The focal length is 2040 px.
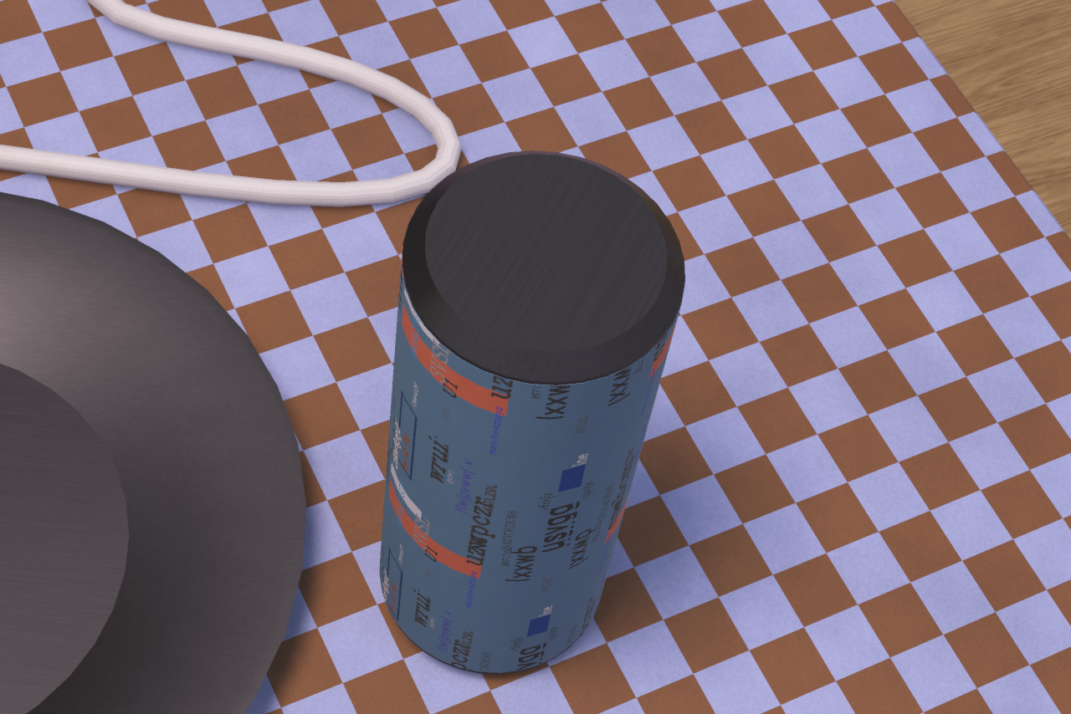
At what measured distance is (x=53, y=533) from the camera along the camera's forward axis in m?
0.48

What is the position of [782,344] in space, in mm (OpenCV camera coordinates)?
(65, -3, 533)

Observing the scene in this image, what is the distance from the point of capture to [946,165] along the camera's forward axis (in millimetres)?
572

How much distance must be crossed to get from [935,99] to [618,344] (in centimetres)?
25.1

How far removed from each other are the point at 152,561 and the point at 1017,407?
224mm

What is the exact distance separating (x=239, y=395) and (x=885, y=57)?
22.2 cm

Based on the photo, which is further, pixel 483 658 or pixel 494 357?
pixel 483 658

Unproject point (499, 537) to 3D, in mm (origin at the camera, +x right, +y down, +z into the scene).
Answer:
(-7, 37, 414)

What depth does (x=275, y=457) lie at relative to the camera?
482 millimetres

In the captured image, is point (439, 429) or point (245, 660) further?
point (245, 660)

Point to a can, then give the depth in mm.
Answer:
[520,401], 371 mm

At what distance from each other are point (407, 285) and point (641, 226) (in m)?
0.04

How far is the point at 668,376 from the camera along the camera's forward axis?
1.720 feet

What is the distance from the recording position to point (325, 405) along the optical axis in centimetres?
50.9

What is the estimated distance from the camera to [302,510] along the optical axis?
0.47 meters

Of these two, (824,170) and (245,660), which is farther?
(824,170)

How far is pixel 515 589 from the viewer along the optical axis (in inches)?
17.06

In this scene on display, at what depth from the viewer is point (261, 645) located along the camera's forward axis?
455mm
